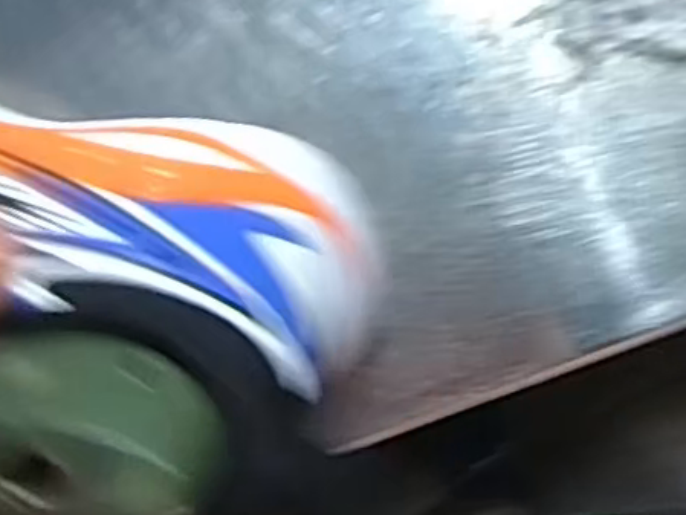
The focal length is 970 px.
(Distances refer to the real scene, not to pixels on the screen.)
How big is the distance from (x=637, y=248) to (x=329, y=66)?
117mm

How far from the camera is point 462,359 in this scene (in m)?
0.322

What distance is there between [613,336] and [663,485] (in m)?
0.180

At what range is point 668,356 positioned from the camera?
0.480 m

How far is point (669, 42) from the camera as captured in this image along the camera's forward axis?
0.979ft

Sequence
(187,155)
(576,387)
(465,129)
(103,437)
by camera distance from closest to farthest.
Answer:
1. (103,437)
2. (187,155)
3. (465,129)
4. (576,387)

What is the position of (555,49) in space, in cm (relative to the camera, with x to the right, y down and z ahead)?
(6.8, -6.7, 30.7)

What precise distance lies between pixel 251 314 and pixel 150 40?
13.1 cm

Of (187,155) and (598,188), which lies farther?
(598,188)

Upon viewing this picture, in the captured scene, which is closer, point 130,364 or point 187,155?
point 130,364

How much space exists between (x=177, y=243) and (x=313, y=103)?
3.72 inches

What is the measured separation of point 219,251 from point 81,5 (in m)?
0.127

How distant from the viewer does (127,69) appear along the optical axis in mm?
321

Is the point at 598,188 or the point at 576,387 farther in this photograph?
the point at 576,387

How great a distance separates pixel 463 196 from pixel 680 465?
0.748ft

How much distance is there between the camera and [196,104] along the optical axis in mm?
318

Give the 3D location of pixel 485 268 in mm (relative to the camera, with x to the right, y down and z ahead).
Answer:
(46, 3, 320)

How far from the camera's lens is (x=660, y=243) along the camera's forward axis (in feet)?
1.046

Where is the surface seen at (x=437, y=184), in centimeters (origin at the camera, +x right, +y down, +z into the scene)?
(3.1, -2.4, 31.6)

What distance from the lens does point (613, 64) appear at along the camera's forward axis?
12.12 inches

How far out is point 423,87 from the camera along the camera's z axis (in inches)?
12.33

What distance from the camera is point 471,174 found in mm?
316

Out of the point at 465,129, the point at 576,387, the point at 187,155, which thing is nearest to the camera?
the point at 187,155
